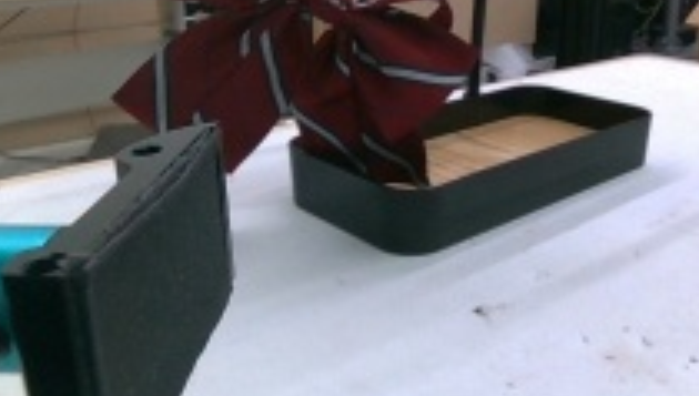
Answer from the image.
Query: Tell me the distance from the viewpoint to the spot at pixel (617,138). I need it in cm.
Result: About 37.9 centimetres.
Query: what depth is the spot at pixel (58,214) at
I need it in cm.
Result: About 36.1 centimetres.
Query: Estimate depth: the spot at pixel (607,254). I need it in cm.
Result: About 30.6 centimetres.
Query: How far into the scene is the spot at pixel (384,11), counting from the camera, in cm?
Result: About 29.8 centimetres.
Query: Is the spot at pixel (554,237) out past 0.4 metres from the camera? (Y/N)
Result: N.
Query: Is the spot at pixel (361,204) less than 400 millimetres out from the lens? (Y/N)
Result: Y.
